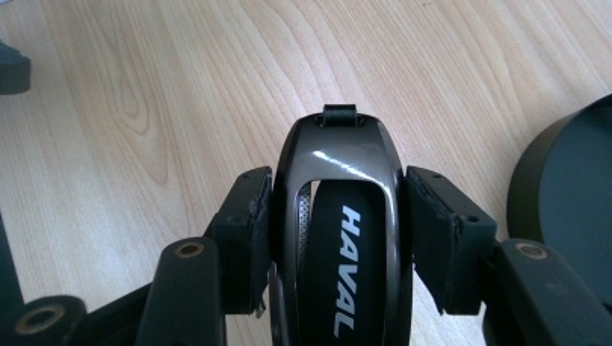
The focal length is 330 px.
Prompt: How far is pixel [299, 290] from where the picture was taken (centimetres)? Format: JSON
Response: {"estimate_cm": 8.4}

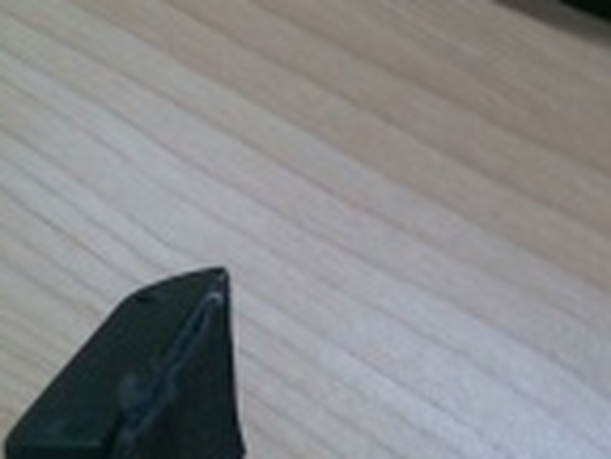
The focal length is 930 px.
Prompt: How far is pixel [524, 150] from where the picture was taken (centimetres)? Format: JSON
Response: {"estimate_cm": 18.1}

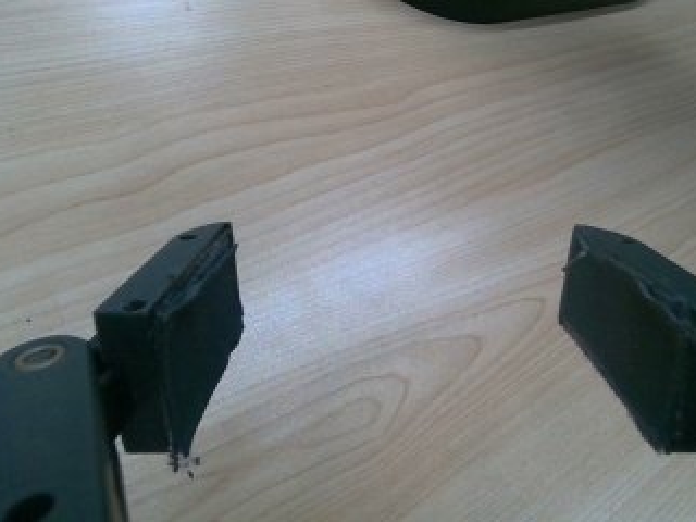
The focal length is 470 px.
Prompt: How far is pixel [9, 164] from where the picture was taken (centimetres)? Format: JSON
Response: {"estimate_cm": 17.7}

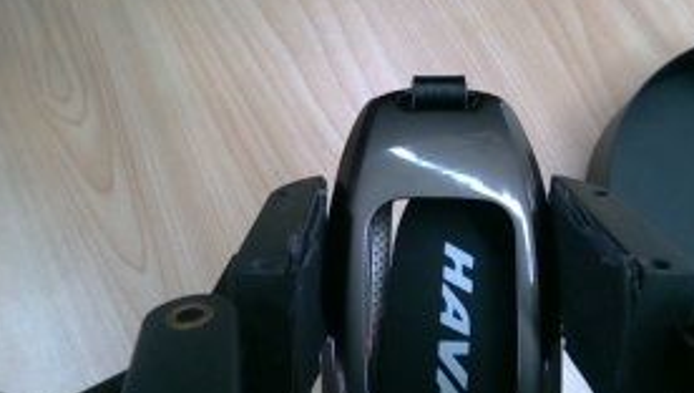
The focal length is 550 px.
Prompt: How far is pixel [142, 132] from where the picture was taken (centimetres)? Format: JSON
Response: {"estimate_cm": 25.6}

